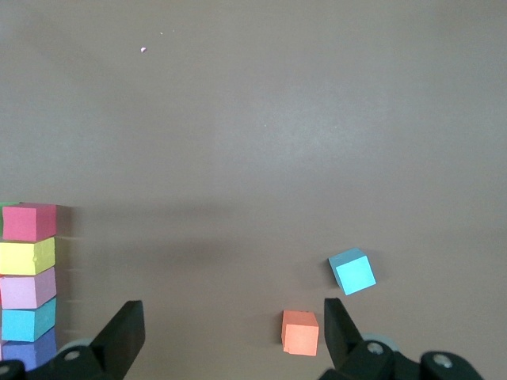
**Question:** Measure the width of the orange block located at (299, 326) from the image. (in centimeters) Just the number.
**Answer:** 6.7

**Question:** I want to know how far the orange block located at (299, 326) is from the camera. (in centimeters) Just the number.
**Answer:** 57.8

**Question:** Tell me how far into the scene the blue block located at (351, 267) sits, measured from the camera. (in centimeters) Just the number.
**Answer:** 56.9

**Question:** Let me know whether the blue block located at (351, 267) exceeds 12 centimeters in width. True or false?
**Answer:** false

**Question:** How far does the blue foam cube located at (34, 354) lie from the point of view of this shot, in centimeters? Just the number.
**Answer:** 56.7

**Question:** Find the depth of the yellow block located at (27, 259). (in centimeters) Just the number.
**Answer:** 55.0

